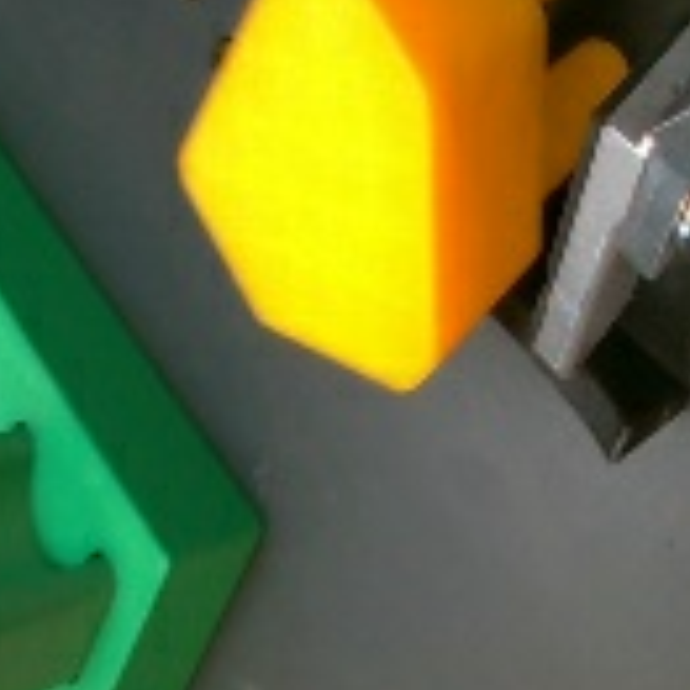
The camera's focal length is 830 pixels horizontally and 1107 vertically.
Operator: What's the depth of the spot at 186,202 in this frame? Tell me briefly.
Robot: Looks like 30.6cm.
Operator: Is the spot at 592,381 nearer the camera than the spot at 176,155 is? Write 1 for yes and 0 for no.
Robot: 1
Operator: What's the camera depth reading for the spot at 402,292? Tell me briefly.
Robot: 14.8cm, roughly.
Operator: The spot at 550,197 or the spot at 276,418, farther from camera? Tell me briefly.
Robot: Farther: the spot at 276,418
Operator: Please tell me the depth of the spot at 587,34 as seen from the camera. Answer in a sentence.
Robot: It's about 22.2cm away.
